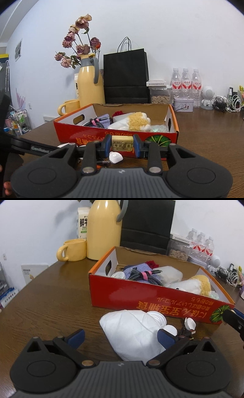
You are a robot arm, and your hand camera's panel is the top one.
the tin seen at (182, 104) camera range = 50.6 cm
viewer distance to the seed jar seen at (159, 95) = 54.6 cm
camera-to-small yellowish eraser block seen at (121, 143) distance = 12.6 cm
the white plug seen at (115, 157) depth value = 22.4 cm
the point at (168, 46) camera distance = 56.2 cm
